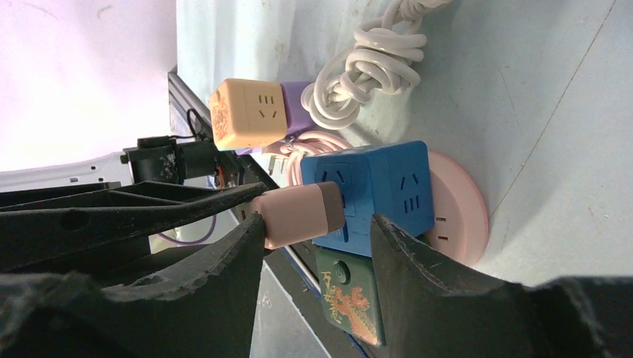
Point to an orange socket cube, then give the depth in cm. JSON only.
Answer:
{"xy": [245, 111], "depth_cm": 29.2}

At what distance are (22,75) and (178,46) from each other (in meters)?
0.283

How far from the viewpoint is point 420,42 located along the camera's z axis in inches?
7.91

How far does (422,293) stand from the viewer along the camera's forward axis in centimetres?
6.6

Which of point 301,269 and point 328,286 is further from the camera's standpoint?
point 301,269

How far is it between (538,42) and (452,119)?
0.064m

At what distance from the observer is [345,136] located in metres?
0.308

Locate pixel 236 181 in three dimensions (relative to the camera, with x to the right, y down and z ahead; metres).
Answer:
(-0.134, 0.004, 0.518)

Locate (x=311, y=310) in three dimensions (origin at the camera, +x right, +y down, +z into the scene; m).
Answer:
(-0.010, 0.169, 0.413)

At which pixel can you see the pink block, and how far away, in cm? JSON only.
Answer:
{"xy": [298, 212], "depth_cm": 15.5}

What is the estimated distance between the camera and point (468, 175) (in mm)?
217

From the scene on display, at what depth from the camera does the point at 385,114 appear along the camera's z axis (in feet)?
0.868

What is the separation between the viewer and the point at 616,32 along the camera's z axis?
0.486 ft

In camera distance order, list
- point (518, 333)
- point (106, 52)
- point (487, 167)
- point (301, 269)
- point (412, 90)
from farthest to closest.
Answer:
point (106, 52), point (301, 269), point (412, 90), point (487, 167), point (518, 333)

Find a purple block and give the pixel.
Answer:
(298, 97)

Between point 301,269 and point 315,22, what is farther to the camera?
point 301,269

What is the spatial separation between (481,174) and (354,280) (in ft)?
0.356

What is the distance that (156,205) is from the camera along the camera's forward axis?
0.158m

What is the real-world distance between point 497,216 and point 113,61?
2.503 feet

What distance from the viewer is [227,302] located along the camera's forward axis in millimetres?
85
